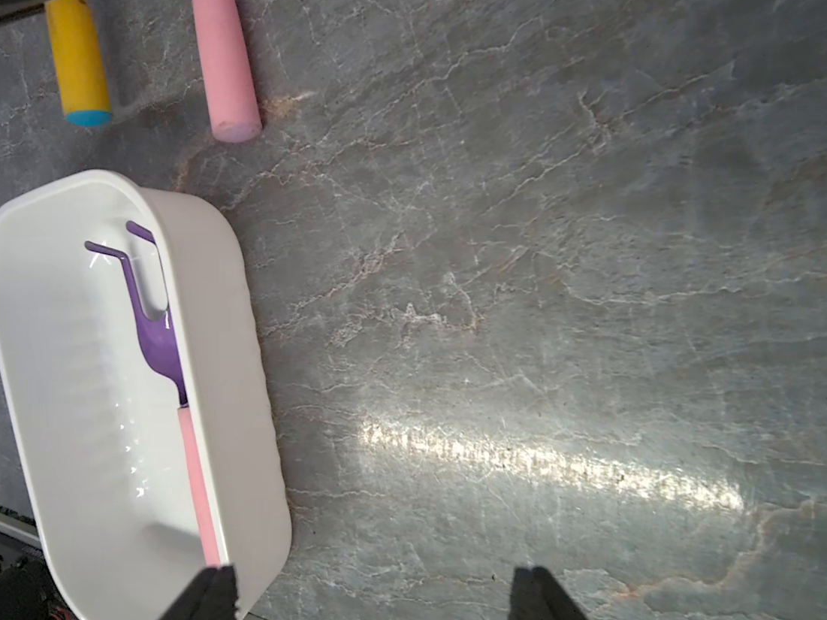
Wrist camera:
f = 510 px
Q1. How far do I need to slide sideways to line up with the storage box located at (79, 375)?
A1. 19.3cm to the left.

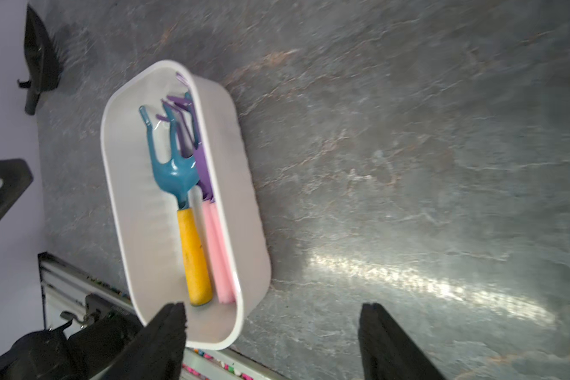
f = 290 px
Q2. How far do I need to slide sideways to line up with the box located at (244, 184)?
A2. 2.6cm to the left.

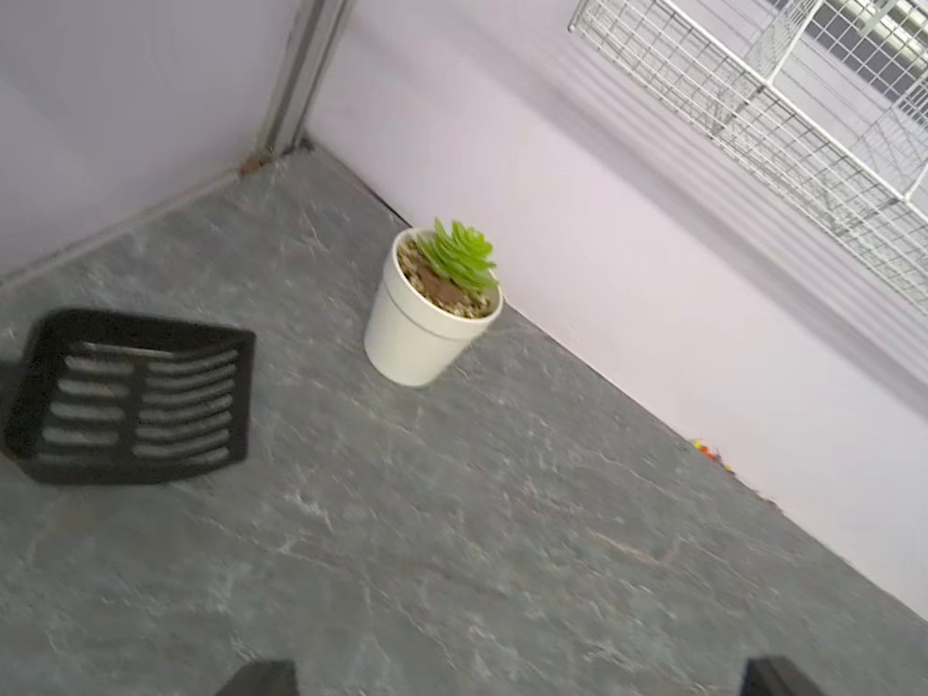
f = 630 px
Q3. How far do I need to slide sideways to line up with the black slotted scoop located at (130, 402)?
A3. 21.9cm to the left.

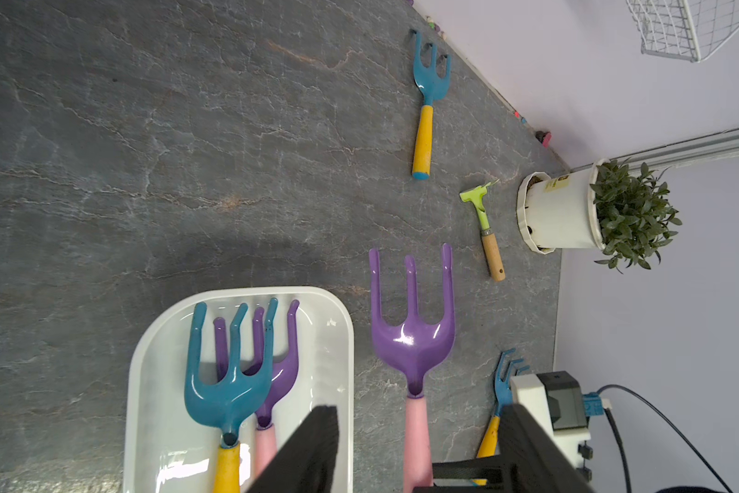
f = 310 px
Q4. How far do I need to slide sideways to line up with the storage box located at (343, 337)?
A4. 6.9cm to the left.

